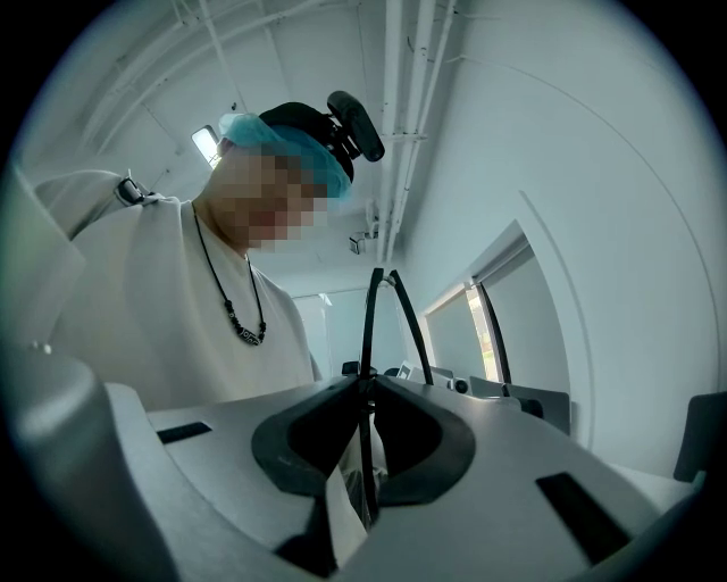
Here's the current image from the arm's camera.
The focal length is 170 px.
Estimate the real-world distance between the spot at pixel <433, 147> and the spot at pixel <397, 362>. 2.63 meters.
So how far away from us is the spot at pixel <382, 192> in this picture? 1.64 meters.
I need to know: is the spot at pixel <397, 362> nearer the camera than the spot at pixel <499, 156> is? No.
Guess how far the spot at pixel <433, 147> is from the lens. 1.24 meters.
Tell me the distance between the camera and the spot at pixel <424, 234>. 1.87 meters.
